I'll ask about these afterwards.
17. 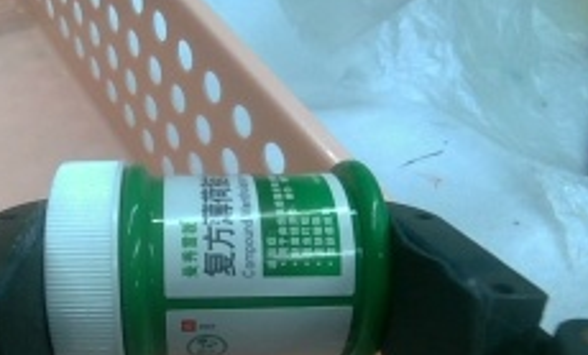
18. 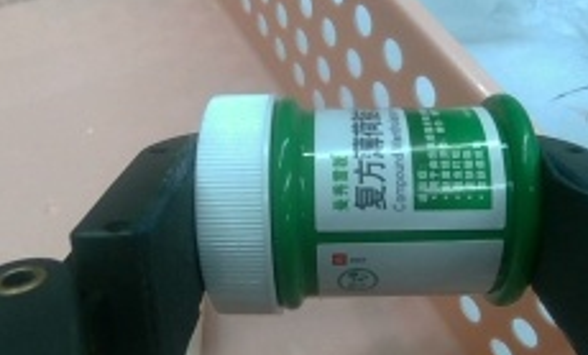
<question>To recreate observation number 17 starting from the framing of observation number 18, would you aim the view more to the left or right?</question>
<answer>right</answer>
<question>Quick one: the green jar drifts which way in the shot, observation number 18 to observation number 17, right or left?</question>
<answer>left</answer>
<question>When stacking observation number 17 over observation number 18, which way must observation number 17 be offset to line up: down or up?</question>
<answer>up</answer>
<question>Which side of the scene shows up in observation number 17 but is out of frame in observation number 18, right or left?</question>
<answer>right</answer>
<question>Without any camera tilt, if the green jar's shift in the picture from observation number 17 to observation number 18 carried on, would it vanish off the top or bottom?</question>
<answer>top</answer>
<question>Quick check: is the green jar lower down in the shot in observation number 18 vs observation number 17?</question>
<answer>no</answer>
